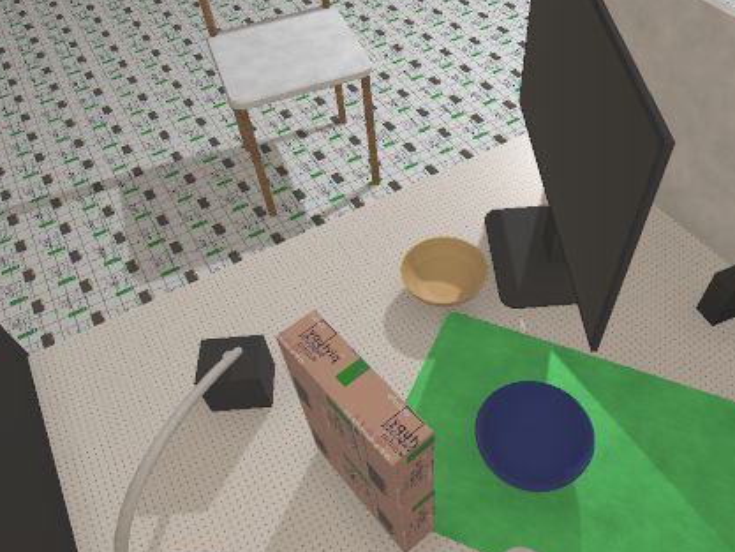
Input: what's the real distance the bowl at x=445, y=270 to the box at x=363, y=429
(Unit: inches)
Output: approx 20.2 inches
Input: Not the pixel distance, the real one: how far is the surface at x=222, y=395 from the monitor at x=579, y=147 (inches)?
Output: ~23.0 inches
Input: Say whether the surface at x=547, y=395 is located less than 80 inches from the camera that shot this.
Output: Yes
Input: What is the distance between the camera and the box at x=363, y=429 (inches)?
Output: Estimated at 22.5 inches.
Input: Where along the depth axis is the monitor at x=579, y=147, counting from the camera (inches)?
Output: Approximately 30.9 inches.
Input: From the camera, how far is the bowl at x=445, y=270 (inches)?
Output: I'd estimate 41.1 inches.
